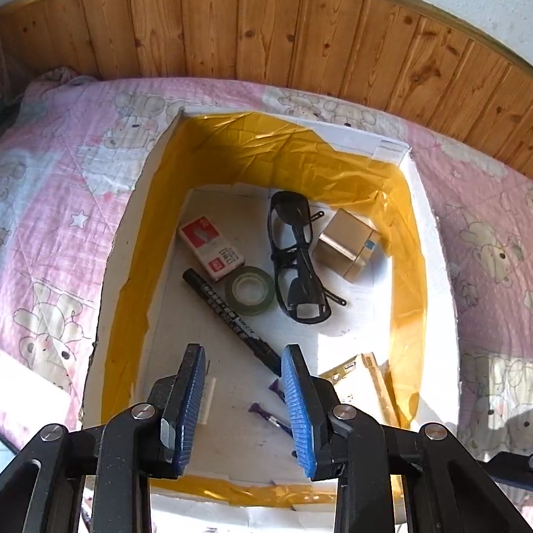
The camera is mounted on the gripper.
> Figure out whether the pink bear-print quilt at x=44, y=222 or the black marker at x=232, y=315 is nearer the camera.
the black marker
> Can you estimate how wide the green tape roll at x=250, y=289 actually is in mm?
45 mm
> Which of these two is further from the camera: the gold cube at x=347, y=250, the white box at x=436, y=262?
the gold cube
> Any idea how wide the red-and-white carton at x=211, y=247 is in mm?
32 mm
